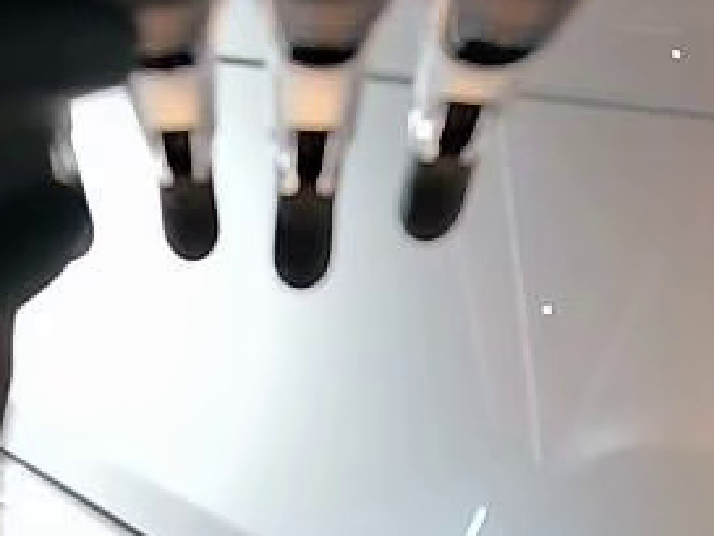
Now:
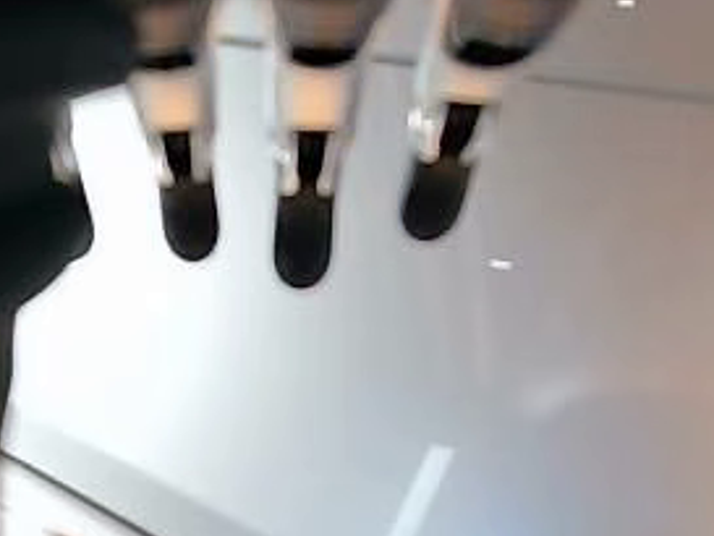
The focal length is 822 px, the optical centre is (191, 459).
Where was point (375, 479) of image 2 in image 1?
[426, 520]
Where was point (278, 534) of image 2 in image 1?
out of view
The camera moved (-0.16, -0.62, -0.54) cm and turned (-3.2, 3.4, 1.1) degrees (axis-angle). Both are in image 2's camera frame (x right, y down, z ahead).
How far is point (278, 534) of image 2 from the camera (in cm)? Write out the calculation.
Match in image 1: out of view, so can't triangulate
Estimated depth ~ 53.5 cm
